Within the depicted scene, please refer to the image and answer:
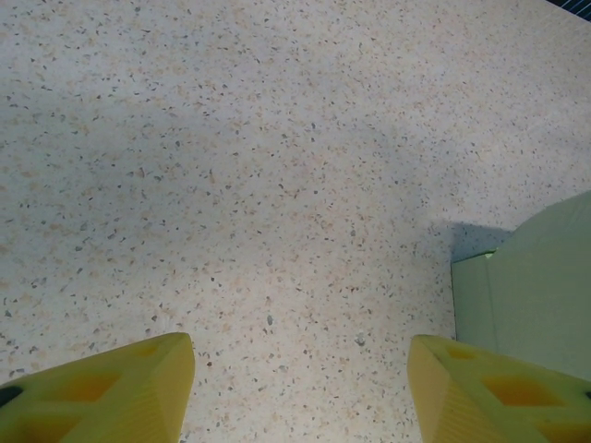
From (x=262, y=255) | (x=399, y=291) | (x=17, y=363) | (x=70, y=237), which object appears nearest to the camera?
(x=17, y=363)

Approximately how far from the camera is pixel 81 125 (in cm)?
19.9

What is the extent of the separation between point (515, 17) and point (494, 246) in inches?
12.50

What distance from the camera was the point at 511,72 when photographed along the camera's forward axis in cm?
40.1

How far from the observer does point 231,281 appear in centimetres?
21.0

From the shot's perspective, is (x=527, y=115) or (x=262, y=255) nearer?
(x=262, y=255)

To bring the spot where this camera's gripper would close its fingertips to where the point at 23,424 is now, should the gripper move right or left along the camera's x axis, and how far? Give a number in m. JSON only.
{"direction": "left", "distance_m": 0.045}

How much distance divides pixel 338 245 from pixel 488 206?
16.6 cm

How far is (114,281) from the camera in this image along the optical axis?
186 millimetres

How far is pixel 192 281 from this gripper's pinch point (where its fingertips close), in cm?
12.3

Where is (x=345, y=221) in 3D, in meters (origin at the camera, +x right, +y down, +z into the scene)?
(0.036, 0.001, 0.254)

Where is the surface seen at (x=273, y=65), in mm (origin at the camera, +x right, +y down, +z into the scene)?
(-16, -115, 265)

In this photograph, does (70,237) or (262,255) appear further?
(262,255)

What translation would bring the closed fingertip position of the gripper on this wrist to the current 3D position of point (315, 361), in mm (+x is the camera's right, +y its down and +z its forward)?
(11, 51, 125)

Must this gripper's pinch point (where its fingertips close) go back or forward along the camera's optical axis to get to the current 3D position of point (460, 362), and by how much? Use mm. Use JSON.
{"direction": "back", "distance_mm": 20}

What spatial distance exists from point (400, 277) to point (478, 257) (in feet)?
0.19

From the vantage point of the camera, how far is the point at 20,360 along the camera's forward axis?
16.2cm

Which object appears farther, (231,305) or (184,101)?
(184,101)

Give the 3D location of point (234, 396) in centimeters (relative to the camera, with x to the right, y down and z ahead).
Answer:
(-3.3, 9.5, 19.4)

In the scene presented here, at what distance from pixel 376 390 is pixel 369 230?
0.351ft

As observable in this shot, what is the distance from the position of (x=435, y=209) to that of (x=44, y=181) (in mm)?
268

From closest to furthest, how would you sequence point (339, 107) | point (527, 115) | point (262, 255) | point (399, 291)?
point (262, 255)
point (399, 291)
point (339, 107)
point (527, 115)

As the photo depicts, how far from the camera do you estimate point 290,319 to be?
219 millimetres

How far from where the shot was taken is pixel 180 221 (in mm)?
208

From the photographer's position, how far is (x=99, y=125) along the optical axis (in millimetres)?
203

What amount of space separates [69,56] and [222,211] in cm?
12.5

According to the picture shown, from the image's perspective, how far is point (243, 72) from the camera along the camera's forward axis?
0.25m
